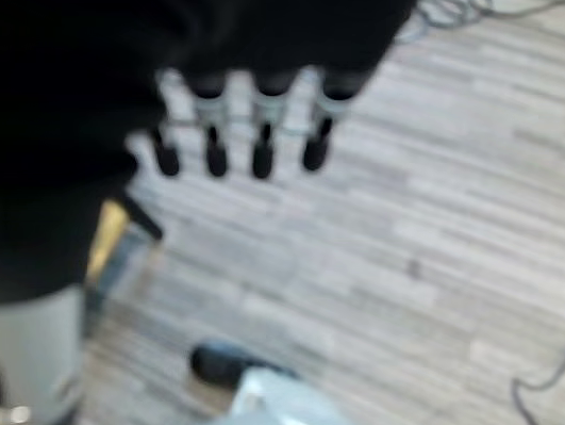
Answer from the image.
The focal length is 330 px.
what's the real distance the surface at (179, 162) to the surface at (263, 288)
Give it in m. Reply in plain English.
Best guess: 0.477 m.
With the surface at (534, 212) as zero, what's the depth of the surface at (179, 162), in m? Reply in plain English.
Estimated -0.521 m.
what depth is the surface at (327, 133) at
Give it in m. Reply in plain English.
It's 0.142 m away.
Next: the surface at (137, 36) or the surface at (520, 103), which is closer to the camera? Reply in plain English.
I'd say the surface at (137, 36).
